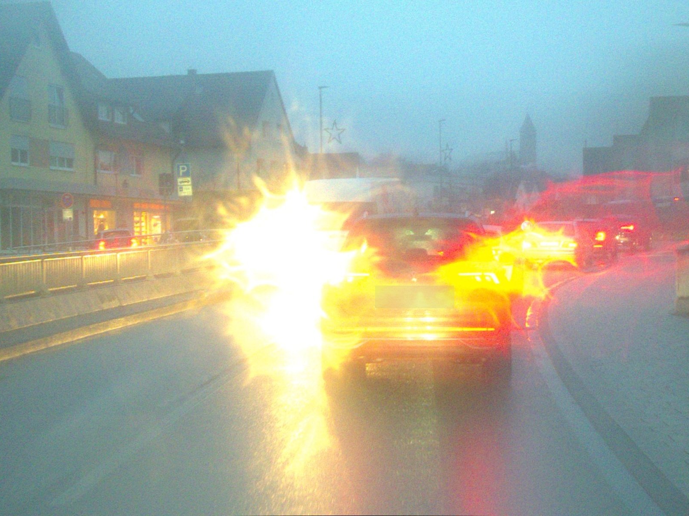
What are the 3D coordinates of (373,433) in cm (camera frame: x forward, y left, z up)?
(1306, -26, -154)

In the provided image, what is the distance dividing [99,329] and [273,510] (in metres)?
13.5

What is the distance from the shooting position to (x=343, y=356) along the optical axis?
43.0 ft

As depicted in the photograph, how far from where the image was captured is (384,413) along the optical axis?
12571 millimetres

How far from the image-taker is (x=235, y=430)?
11.3 meters

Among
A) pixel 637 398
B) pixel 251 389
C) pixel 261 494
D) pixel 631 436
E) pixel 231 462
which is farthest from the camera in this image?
pixel 251 389

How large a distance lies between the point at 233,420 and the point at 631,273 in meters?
12.5

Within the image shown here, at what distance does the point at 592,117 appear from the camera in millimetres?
22807

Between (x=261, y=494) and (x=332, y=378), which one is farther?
(x=332, y=378)

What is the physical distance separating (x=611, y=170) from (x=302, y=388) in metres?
10.7

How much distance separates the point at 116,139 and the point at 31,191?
40.2ft

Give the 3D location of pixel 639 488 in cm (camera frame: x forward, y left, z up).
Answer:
(875, -175, -136)

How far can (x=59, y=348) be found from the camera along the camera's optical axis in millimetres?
19533

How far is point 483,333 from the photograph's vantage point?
42.7ft

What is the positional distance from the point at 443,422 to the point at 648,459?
3.56 m

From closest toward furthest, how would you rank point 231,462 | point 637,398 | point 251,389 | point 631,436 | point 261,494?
point 261,494, point 231,462, point 631,436, point 637,398, point 251,389

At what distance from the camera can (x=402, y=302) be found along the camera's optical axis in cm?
1314

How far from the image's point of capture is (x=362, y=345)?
1314cm

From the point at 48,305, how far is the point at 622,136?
9089 millimetres

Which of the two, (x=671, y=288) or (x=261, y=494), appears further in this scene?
(x=671, y=288)

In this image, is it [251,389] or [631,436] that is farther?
[251,389]

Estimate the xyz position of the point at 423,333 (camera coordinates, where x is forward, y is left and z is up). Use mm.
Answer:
(13020, -698, -658)

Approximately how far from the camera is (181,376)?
1553 cm
